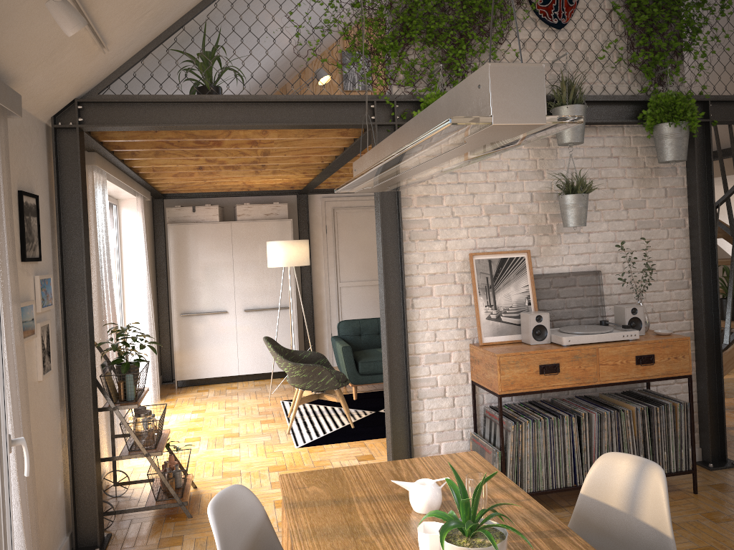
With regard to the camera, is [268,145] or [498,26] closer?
[498,26]

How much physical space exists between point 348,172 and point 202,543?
13.0 ft

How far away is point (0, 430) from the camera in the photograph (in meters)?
2.07

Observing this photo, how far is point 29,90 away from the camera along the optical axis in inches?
118

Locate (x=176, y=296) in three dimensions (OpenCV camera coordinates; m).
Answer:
(-2.30, 0.58, 7.69)

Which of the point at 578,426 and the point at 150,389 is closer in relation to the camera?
the point at 578,426

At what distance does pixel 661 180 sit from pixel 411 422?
2.37 m

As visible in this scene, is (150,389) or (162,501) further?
(150,389)

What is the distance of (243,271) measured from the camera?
7.85 m

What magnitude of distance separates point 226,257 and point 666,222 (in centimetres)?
513

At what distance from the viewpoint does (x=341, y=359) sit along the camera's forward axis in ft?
22.2

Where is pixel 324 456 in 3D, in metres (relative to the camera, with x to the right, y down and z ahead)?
(-0.33, 1.62, 4.92)

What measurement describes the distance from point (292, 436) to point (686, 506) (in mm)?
3084

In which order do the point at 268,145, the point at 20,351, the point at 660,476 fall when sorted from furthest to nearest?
the point at 268,145 → the point at 20,351 → the point at 660,476

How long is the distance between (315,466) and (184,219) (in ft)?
13.4

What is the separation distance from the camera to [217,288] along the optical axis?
7.79m

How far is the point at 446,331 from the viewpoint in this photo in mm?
4032

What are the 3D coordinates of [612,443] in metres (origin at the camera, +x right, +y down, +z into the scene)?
(1.46, 1.16, 3.77)

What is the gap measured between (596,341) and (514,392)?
0.61m

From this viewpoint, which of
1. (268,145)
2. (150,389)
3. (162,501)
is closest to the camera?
(162,501)

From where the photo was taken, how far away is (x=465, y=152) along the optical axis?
59.0 inches

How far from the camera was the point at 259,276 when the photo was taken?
789 centimetres

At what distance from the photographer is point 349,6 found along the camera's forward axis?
7289mm
